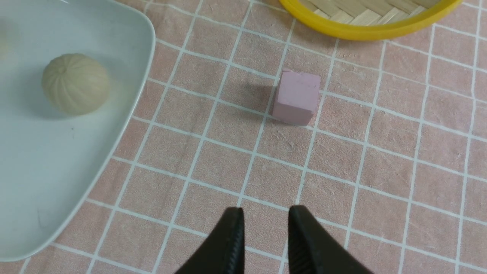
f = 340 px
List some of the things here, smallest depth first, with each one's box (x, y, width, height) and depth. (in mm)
1. beige ribbed ball: [41, 53, 69, 62]; 275 mm
2. white oval tray: [0, 0, 155, 261]; 288 mm
3. pink block: [272, 69, 48, 56]; 290 mm

